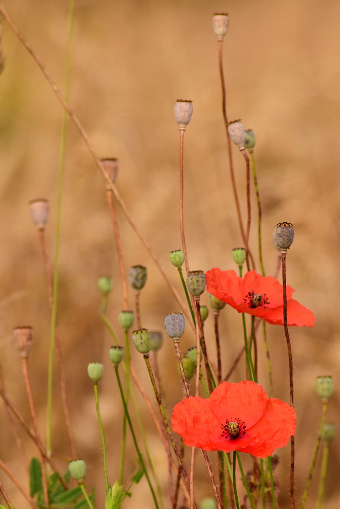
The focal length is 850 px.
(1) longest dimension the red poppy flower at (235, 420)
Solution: 6 cm.
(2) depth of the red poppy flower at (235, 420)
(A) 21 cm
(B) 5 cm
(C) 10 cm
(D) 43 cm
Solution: (D) 43 cm
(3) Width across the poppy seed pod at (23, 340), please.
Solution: 1 cm.
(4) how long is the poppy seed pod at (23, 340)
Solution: 2 cm.
